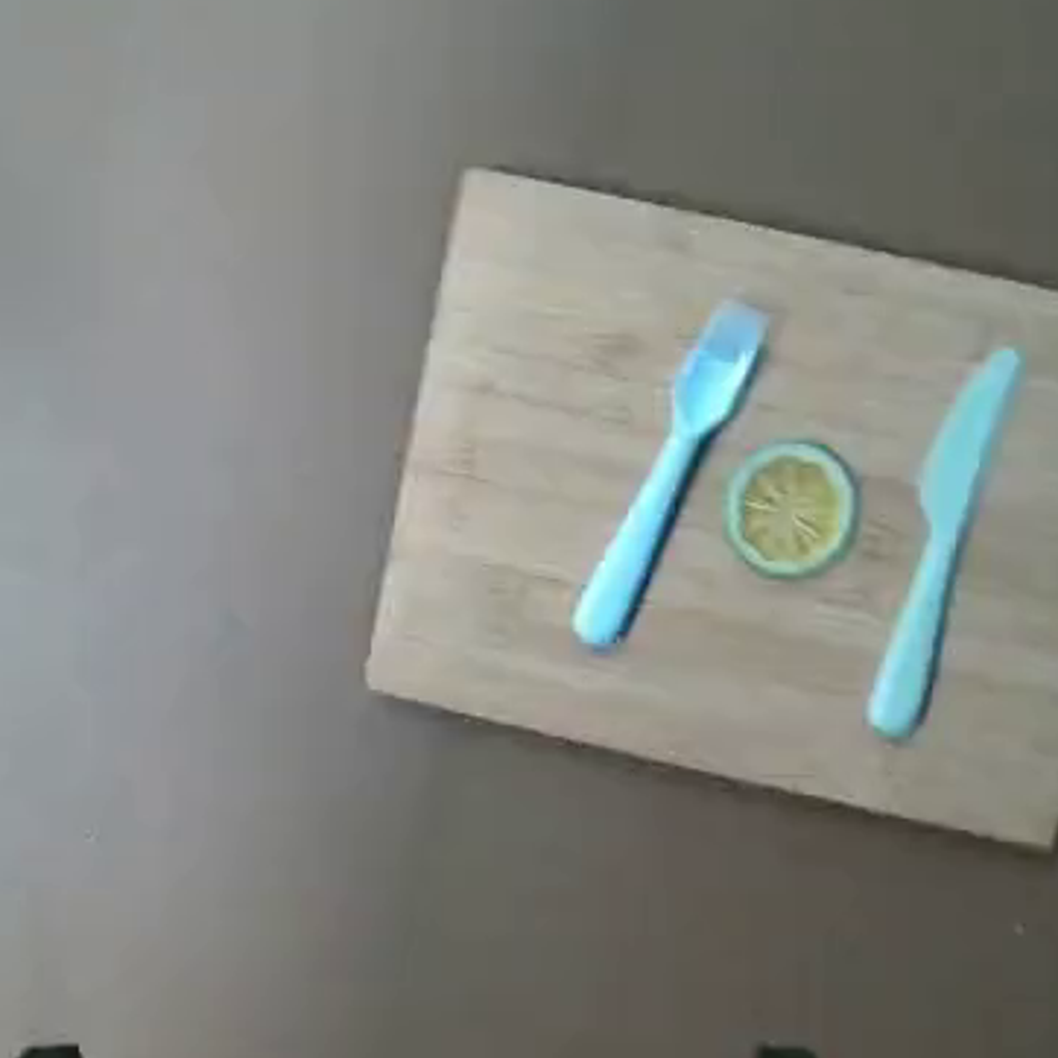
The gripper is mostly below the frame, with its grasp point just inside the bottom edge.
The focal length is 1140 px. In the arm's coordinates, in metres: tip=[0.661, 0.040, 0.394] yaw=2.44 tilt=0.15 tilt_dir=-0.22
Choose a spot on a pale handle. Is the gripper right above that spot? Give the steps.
Pale handle: at (621, 574)
Going straight down, the gripper lands at: (582, 627)
Offset right in the image ≈ 0.018 m
Offset up in the image ≈ 0.025 m
Image right, in the arm's axes = (cos(yaw), sin(yaw)) = (cos(2.44), sin(2.44)) = (-0.764, 0.645)
Image up, in the arm's axes = (-sin(yaw), cos(yaw)) = (-0.645, -0.764)
Move = offset right * image right + offset up * image up = 0.018 * (-0.764, 0.645) + 0.025 * (-0.645, -0.764) = (-0.030, -0.007) m
New position = tip + move = (0.661, 0.040) + (-0.030, -0.007) = (0.631, 0.033) m
Distance to move = sqrt((-0.030)^2 + (-0.007)^2) = 0.031 m
Lined up (within 0.02 m)? 0.031 >= 0.02, so no
